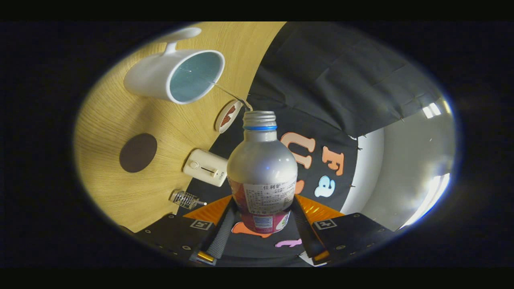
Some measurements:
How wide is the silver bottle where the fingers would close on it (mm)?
To grasp the silver bottle, the gripper must open about 59 mm.
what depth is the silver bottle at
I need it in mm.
Relative to the camera, the silver bottle sits at a depth of 96 mm.
